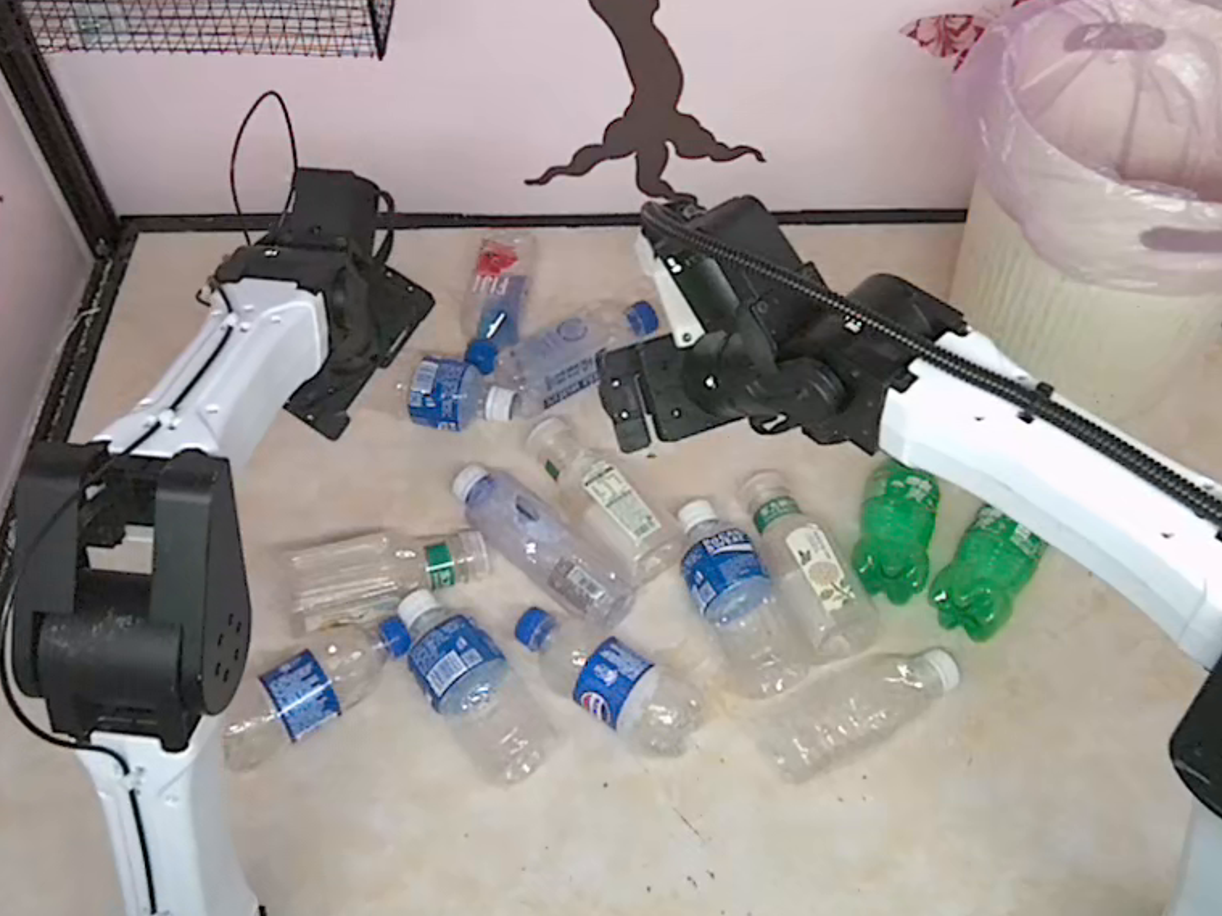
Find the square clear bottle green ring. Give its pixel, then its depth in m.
(346, 578), 0.953 m
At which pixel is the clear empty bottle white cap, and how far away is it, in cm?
(800, 731), 88.1 cm
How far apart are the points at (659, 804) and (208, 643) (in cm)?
43.8
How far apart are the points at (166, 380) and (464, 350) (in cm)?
49.7
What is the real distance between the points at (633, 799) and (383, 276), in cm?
44.1
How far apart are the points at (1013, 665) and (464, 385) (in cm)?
50.9
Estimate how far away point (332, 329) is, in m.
0.712
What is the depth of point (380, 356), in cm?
89.5
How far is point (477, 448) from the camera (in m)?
1.056
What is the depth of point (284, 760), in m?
0.863
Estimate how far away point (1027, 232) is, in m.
0.932
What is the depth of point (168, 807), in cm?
57.3
